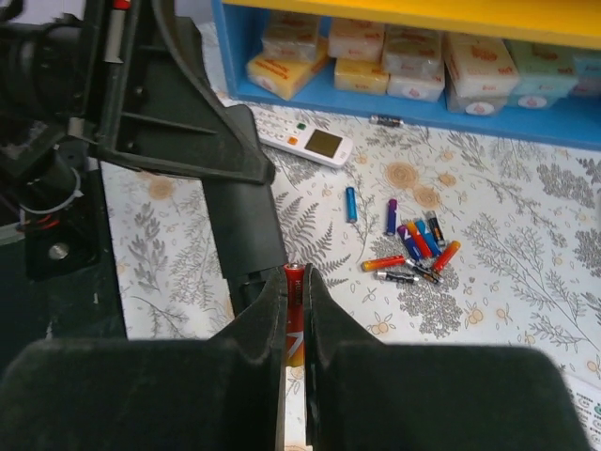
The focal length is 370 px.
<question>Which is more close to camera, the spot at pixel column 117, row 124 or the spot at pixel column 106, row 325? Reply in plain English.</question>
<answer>Looks like the spot at pixel column 117, row 124.</answer>
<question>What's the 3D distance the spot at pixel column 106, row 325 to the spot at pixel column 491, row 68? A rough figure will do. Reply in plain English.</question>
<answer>Around 51 cm.</answer>
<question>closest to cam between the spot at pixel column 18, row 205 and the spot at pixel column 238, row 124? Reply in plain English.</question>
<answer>It's the spot at pixel column 238, row 124.</answer>
